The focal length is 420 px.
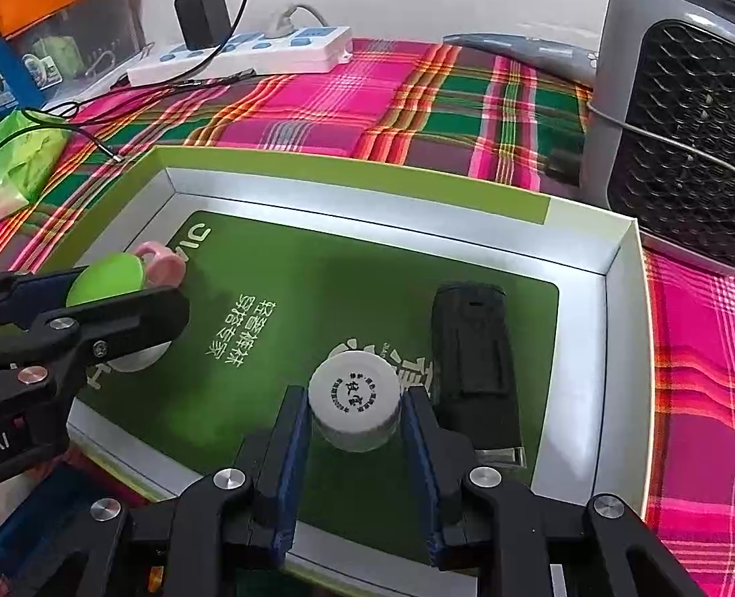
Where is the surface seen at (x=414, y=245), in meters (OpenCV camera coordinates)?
(0.020, -0.023, 0.179)

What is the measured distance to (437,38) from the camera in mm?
454

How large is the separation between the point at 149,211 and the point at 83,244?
0.156ft

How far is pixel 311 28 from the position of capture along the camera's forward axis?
13.63 inches

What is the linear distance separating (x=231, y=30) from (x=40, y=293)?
385 millimetres

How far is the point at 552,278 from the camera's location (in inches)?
6.41

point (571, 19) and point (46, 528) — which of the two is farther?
point (571, 19)

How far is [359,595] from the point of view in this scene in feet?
0.24

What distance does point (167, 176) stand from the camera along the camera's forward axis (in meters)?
0.21

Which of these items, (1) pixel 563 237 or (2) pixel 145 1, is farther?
(2) pixel 145 1

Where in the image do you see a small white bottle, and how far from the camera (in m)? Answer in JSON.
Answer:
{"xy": [354, 399], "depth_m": 0.113}

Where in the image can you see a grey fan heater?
[705, 112]

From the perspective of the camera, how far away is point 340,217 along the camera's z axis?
7.53 inches

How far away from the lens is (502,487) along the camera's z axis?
7.5 centimetres

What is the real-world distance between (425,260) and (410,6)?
1.433ft

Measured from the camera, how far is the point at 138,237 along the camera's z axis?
7.87 inches

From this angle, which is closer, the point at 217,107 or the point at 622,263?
the point at 622,263

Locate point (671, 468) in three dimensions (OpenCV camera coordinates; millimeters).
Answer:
(110, 61, 110)

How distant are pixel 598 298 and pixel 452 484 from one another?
117 millimetres
